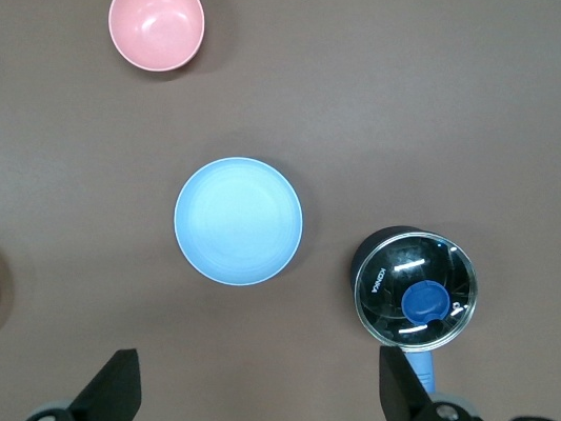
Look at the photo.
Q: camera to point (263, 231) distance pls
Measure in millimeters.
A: The depth is 649 mm.
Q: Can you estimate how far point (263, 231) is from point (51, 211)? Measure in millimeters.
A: Just about 347 mm.
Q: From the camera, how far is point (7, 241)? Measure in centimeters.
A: Approximately 66.9 cm.
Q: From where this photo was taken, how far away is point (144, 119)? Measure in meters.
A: Looks like 0.639 m.
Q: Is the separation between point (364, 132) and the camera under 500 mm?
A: No
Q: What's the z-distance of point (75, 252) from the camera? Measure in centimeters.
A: Approximately 66.7 cm.
